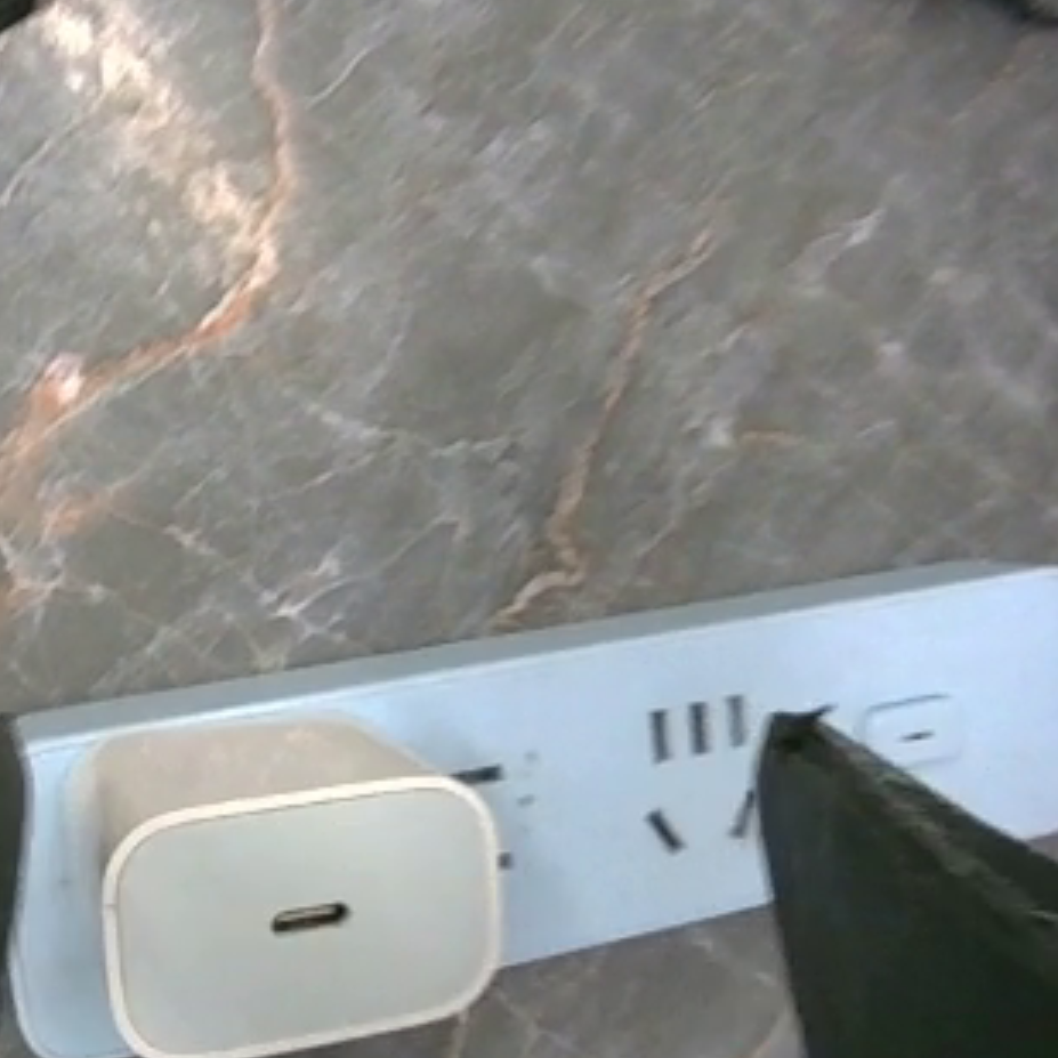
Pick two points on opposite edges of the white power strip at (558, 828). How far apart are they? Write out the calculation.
Real size: about 4.6 cm
Opposite edges: (524, 636), (579, 946)
Size in the image = sqrt((579 - 524)^2 + (946 - 636)^2) = 315 px
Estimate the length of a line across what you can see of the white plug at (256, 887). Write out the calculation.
Real size: about 4.2 cm
Opposite edges: (103, 910), (499, 851)
Size in the image = sqrt((499 - 103)^2 + (910 - 851)^2) = 400 px
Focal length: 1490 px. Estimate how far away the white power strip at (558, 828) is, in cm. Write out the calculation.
Depth = focal length * real size / size in the image = 1490 * 4.6 / 315 = 21.8 cm
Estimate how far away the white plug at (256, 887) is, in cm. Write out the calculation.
Depth = focal length * real size / size in the image = 1490 * 4.2 / 400 = 15.6 cm
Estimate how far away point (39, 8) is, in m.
0.202
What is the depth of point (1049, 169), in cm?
25.9
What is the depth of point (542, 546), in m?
0.234
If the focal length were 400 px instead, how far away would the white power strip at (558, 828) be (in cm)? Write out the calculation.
Depth = focal length * real size / size in the image = 400 * 4.6 / 315 = 5.8 cm
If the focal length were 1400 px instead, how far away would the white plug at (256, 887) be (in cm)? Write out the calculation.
Depth = focal length * real size / size in the image = 1400 * 4.2 / 400 = 14.7 cm
